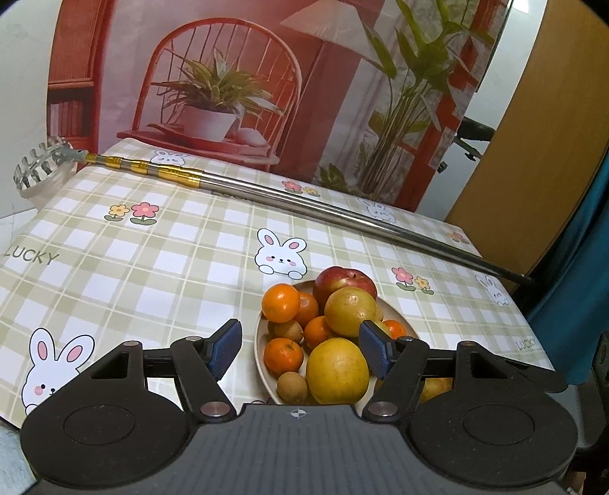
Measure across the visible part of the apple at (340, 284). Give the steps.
Real size: about 6.2 cm
Edges: (312, 289), (371, 280)
Size in the image = sqrt((371 - 312)^2 + (289 - 280)^2) = 60 px
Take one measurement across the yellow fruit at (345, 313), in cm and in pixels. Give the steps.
Real size: about 4.4 cm
Edges: (331, 328), (366, 292)
Size in the image = sqrt((366 - 331)^2 + (328 - 292)^2) = 50 px
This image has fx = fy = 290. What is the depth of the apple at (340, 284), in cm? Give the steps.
Distance = focal length * real size / size in the image = 290 * 6.2 / 60 = 30.0 cm
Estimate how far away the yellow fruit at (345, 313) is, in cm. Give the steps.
Distance = focal length * real size / size in the image = 290 * 4.4 / 50 = 25.5 cm
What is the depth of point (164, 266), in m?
0.29
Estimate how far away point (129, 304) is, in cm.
23.9
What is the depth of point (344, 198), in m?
0.59
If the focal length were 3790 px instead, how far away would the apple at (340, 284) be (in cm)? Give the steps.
Distance = focal length * real size / size in the image = 3790 * 6.2 / 60 = 391.6 cm
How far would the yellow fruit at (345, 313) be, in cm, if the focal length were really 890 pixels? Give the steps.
Distance = focal length * real size / size in the image = 890 * 4.4 / 50 = 78.3 cm
